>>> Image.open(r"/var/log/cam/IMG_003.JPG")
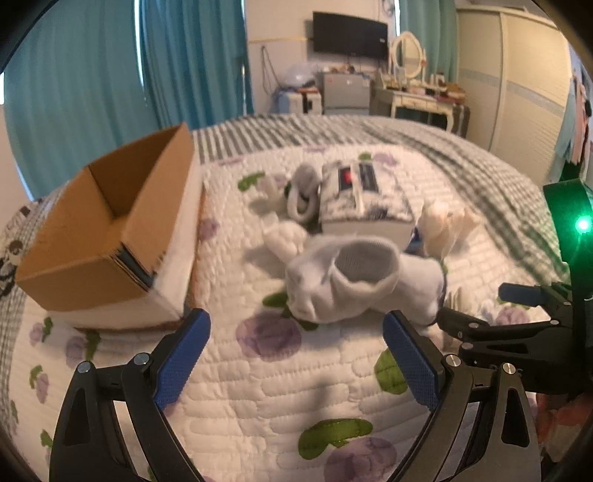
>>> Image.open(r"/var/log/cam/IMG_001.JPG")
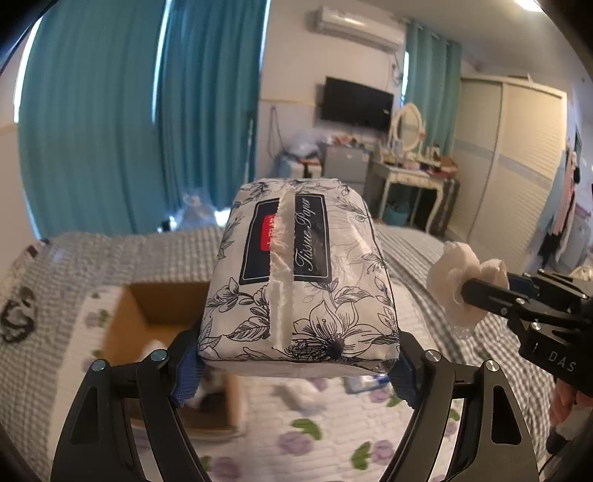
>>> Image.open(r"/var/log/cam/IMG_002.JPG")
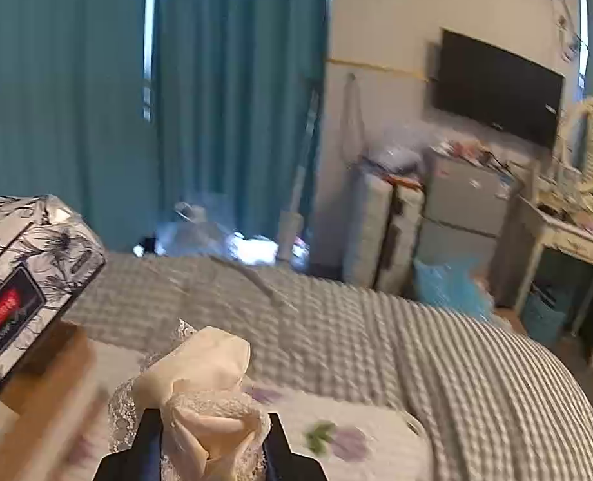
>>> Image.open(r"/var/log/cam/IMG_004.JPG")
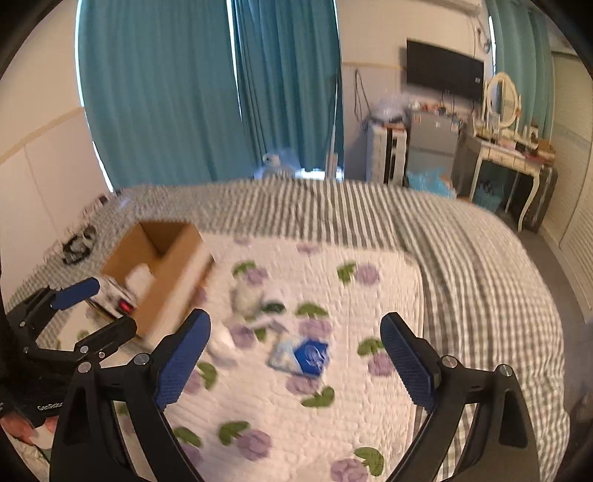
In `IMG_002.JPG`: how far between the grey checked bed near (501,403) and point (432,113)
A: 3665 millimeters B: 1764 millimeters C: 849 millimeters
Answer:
B: 1764 millimeters
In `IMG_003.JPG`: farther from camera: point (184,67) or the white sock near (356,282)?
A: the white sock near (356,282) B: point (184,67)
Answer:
B: point (184,67)
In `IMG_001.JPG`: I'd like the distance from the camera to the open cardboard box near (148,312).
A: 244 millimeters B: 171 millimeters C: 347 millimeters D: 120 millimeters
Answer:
C: 347 millimeters
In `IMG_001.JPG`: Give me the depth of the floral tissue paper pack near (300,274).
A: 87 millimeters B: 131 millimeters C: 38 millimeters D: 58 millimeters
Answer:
A: 87 millimeters
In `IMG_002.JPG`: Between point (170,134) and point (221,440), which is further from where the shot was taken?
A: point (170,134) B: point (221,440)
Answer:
A: point (170,134)
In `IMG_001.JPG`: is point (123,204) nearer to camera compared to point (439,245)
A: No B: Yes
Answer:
A: No
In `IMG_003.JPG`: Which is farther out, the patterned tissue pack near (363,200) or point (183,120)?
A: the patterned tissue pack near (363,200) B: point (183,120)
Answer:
B: point (183,120)
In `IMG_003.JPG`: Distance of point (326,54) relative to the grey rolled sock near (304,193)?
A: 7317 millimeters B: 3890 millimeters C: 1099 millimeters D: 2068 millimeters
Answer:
D: 2068 millimeters
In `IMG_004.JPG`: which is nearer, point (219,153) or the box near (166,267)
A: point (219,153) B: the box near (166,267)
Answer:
B: the box near (166,267)
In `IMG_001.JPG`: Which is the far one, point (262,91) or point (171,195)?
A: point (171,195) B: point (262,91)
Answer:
A: point (171,195)
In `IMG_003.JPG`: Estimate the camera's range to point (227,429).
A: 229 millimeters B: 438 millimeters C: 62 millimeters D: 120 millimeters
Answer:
D: 120 millimeters
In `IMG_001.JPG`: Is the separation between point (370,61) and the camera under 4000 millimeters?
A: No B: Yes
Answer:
B: Yes
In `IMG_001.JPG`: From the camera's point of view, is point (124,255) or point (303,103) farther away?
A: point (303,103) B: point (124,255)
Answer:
A: point (303,103)
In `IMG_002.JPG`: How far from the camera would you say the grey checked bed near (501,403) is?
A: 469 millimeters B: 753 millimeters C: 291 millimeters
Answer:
A: 469 millimeters
